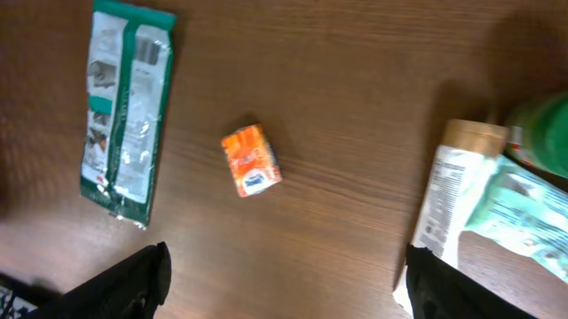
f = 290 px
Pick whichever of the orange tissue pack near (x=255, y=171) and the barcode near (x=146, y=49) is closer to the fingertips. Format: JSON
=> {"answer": "orange tissue pack"}
